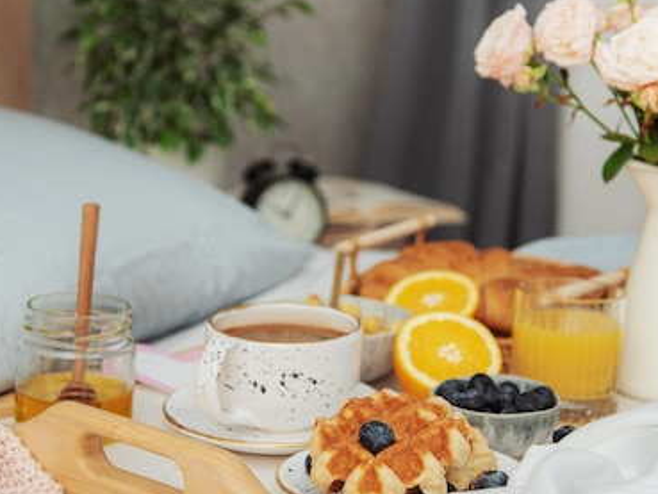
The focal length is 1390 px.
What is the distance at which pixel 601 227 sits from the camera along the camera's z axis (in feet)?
9.51

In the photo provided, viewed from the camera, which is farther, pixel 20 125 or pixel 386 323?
pixel 20 125

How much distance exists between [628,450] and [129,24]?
1.76m

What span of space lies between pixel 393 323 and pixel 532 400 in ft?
0.87

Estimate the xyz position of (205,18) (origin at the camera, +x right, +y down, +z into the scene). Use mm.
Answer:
(-224, -415, 2530)

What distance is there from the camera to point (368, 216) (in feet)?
7.96

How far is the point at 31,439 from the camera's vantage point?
0.95 metres

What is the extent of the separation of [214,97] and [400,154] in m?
0.79

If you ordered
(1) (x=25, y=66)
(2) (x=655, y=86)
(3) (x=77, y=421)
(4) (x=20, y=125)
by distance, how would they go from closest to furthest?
(3) (x=77, y=421) → (2) (x=655, y=86) → (4) (x=20, y=125) → (1) (x=25, y=66)

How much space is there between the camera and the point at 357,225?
2398mm

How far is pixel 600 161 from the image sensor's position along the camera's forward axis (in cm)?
287

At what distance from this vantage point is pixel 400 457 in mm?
904

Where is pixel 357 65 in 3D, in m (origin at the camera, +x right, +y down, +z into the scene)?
(0.07, -0.43, 3.25)

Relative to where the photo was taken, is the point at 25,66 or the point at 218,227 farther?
the point at 25,66

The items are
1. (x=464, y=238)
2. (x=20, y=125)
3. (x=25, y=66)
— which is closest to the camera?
(x=20, y=125)

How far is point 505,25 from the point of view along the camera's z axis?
1.22 meters

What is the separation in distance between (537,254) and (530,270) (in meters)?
0.23

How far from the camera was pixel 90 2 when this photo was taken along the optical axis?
2.50m

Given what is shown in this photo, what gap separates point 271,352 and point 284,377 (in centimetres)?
3

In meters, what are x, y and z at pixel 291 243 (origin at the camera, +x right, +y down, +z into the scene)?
(-0.05, 0.00, 1.71)

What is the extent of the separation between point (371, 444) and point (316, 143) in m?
2.35

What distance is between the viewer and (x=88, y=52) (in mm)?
2473

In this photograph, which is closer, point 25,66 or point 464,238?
point 25,66
